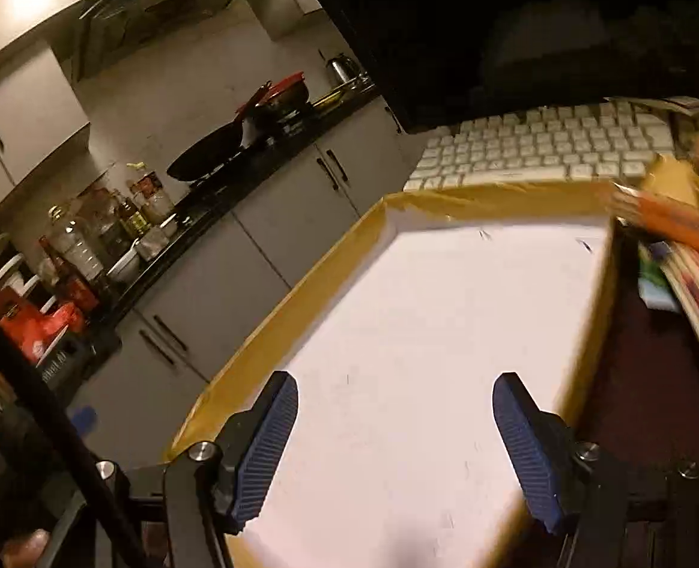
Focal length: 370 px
distance from point (380,53) to point (508,502)? (in centimeters) 43.7 cm
the depth at point (380,53)? (in centimeters) 36.9 cm
Point (491,443) nearer to the lens than point (469,100)? yes
Okay, how far behind point (555,265) does point (319,217) sit? (in centimeters) 97.8 cm
What's the distance from my viewpoint to point (508,502)? (in centimeters) 12.6 cm
